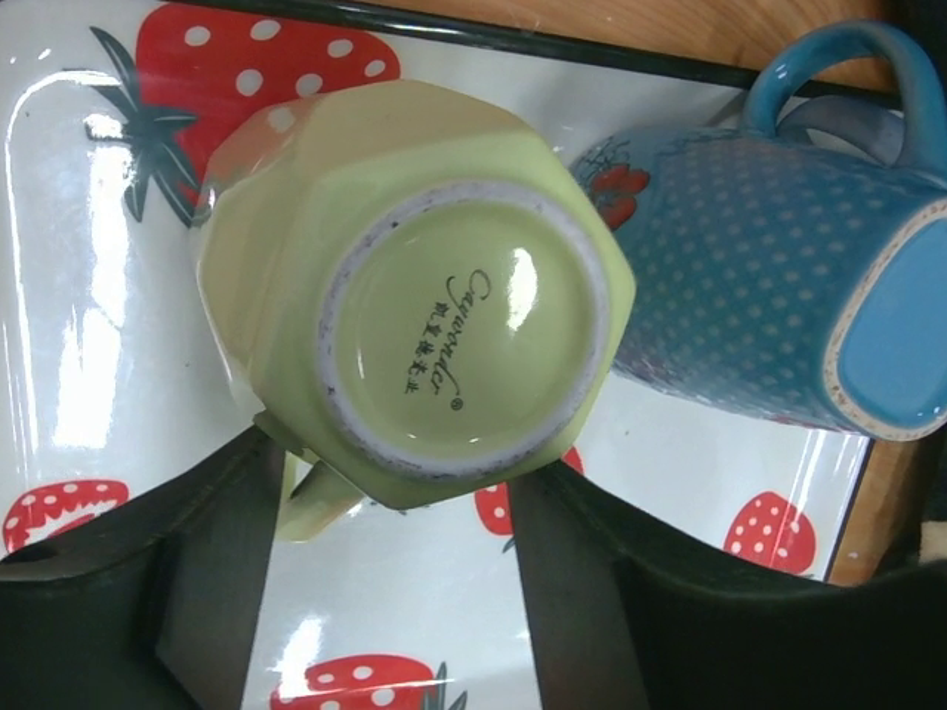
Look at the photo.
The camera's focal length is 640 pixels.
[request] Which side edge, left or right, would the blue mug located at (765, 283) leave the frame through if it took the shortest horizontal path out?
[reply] right
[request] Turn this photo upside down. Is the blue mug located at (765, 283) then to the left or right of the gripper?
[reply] left
